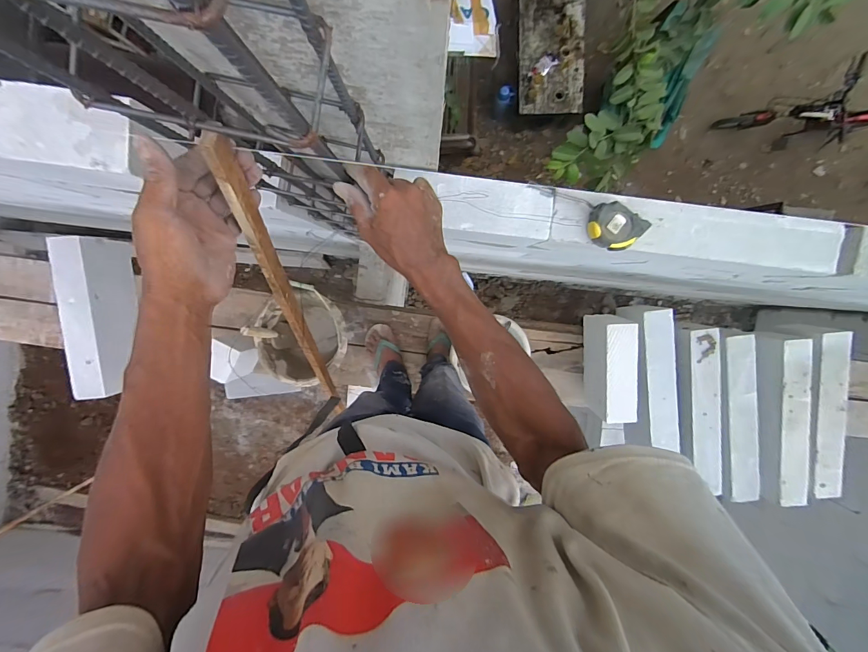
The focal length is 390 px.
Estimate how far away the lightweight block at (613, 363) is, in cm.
132.9
